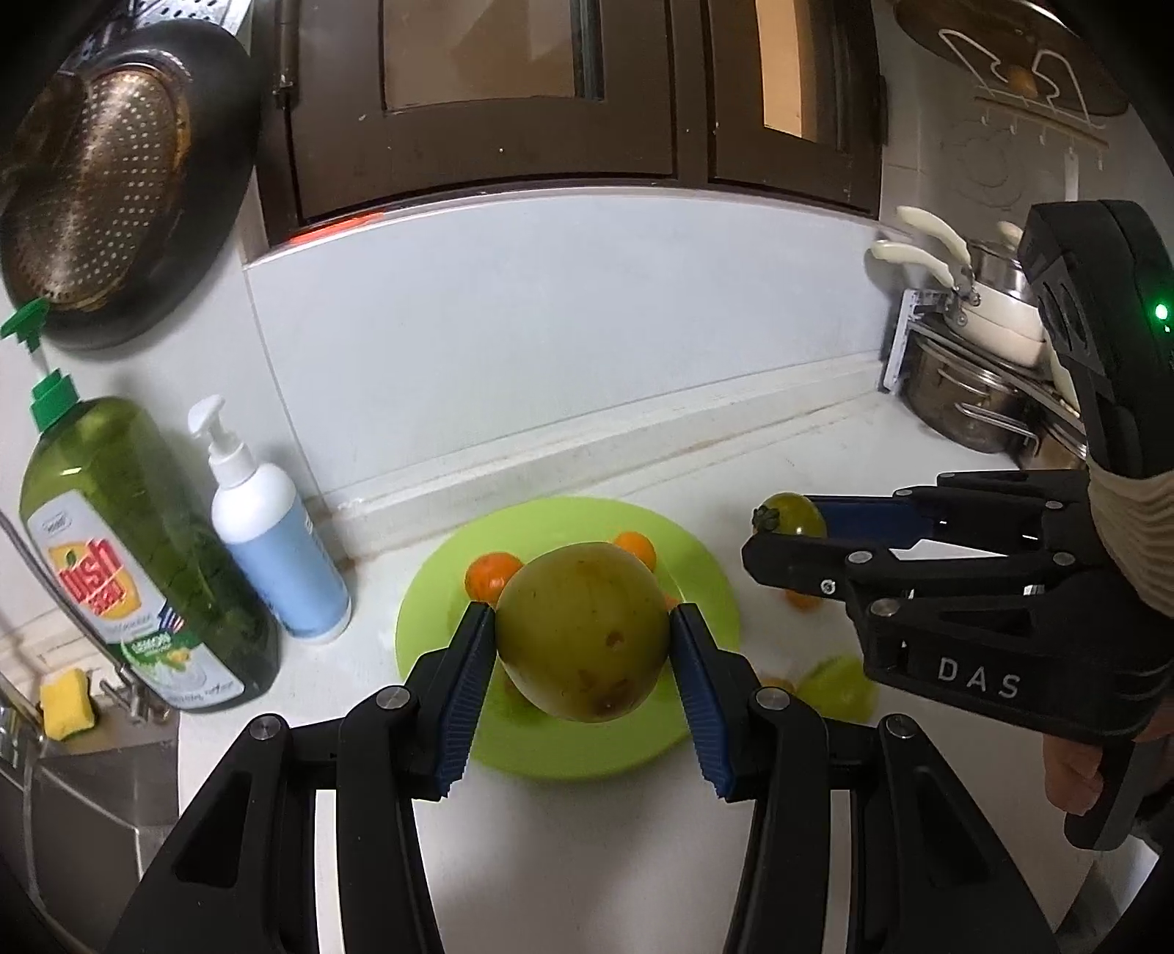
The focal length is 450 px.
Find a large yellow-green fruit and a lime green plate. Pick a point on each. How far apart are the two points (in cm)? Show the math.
Large yellow-green fruit: at (580, 614), depth ≈ 10.1 cm
Lime green plate: at (519, 740), depth ≈ 21.5 cm
Difference across the image ≈ 10.8 cm
Depth difference = 21.5 - 10.1 = 11.4 cm
Straight-line distance = √(difference across the image² + depth difference²) = √(10.8² + 11.4²) = 15.7 cm
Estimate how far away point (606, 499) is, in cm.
35.6
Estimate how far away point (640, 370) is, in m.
0.383
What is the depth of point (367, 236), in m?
0.226
